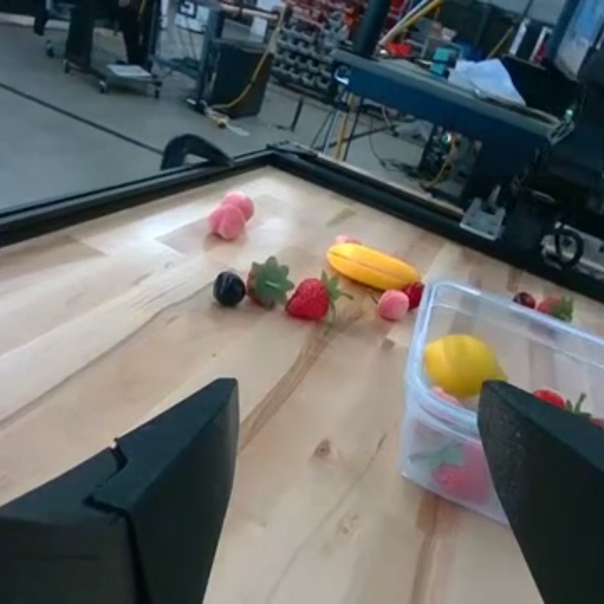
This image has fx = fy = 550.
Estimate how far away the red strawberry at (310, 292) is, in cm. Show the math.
Physical size ~ 3.3 cm
Edge pixels: (300, 283), (329, 311)
Apparent size = sqrt((329 - 300)**2 + (311 - 283)**2) = 40 px
Depth = focal length * physical size / apparent size = 550 * 3.3 / 40 = 45.4 cm
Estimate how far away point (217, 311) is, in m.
0.43
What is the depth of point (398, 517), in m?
0.30
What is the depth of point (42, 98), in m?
3.16
